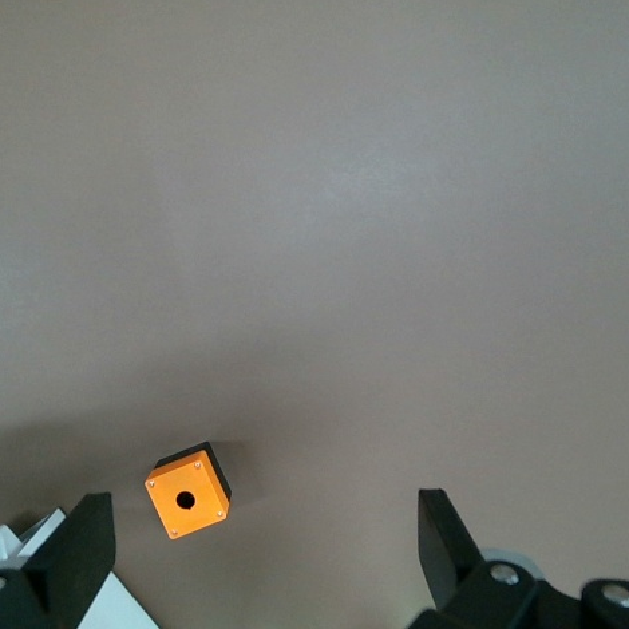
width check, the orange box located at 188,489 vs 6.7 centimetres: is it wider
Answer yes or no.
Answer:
yes
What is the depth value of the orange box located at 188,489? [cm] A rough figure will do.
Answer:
about 60 centimetres
